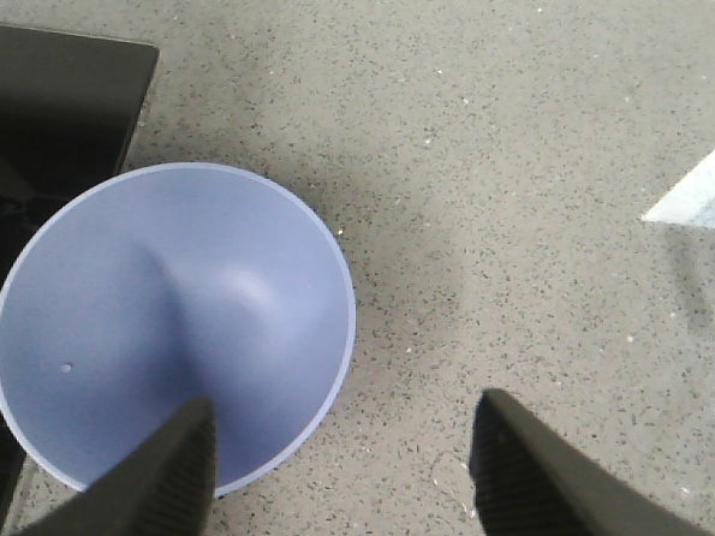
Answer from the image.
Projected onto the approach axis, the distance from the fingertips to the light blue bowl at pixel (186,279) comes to 19.7cm.
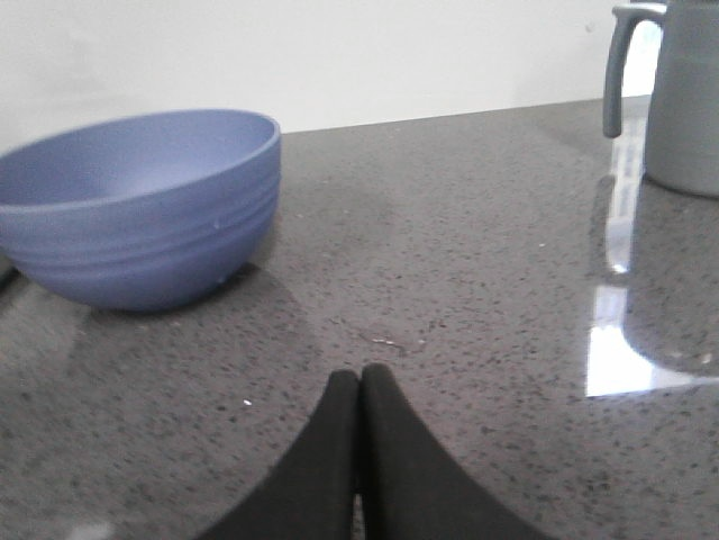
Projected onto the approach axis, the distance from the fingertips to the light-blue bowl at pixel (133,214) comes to 10.9cm.
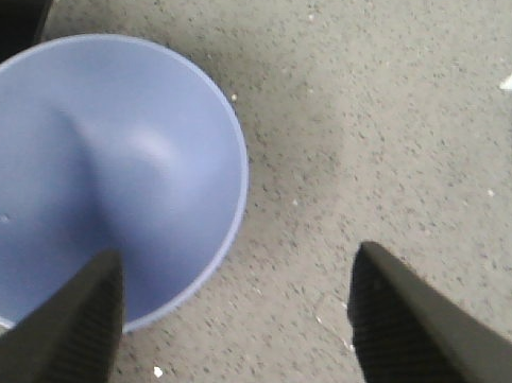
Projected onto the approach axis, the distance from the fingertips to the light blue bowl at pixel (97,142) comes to 19.8cm.
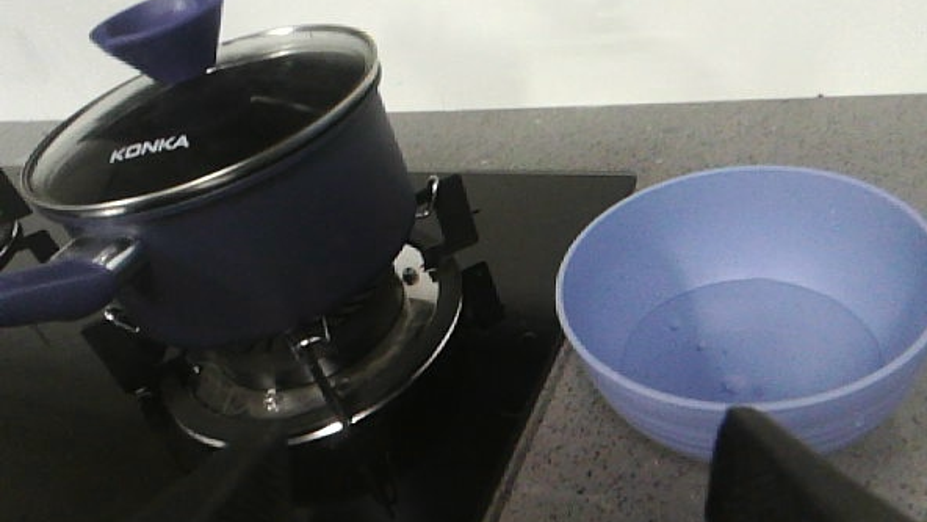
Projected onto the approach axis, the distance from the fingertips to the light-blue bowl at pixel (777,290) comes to 21.6cm.
